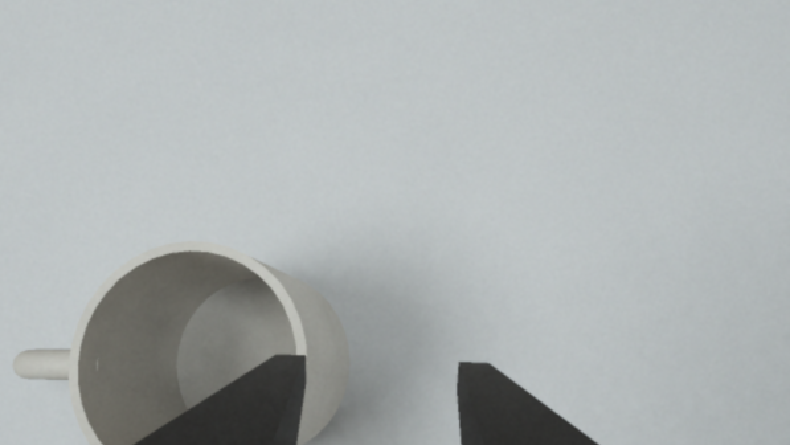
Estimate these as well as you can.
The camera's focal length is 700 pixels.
1. tcp to pixel [29, 428] along the approach axis, how far
13.6 cm.
2. Quick one: lateral offset from the jaws to the mug at [189, 342]?
8.2 cm to the left.
3. need to line the fingers up with pixel [29, 428], which way, left or right?
Left.
4. Question for the scene: gripper goes 20 cm ahead in its facing direction — is the mug at [189, 342] still beyond it? Reply YES or NO.
NO.
5. Is pixel [29, 428] higher or lower than the gripper's aim point in the wrist camera, and by what distance?
11.8 cm down.
